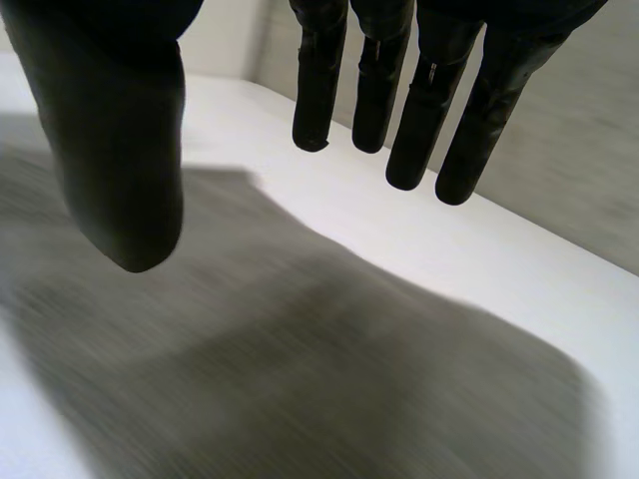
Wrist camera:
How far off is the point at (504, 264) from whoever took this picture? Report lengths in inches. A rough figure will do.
19 inches.
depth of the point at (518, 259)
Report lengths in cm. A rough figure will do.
49 centimetres.
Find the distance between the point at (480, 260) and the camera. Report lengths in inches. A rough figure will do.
18 inches.
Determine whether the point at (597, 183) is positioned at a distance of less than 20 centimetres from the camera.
No.
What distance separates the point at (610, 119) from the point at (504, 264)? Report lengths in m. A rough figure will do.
0.27 metres.
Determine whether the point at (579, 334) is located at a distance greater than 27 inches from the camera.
No.
